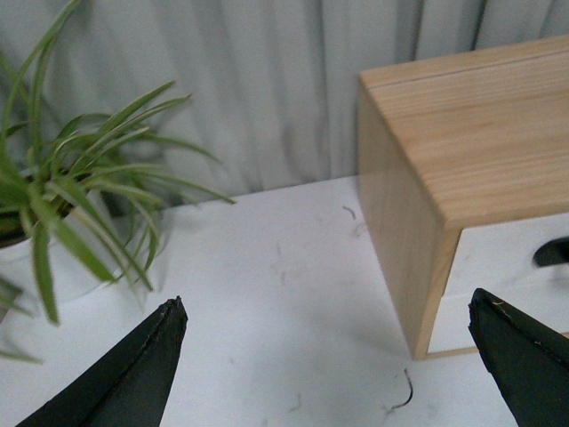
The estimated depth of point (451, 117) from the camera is 343 mm.
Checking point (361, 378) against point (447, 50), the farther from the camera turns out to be point (447, 50).
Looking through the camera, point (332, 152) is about 548 mm away.
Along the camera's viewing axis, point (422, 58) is 452 mm out.
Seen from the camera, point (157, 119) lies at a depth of 483 mm.
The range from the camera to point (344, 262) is 497 mm.
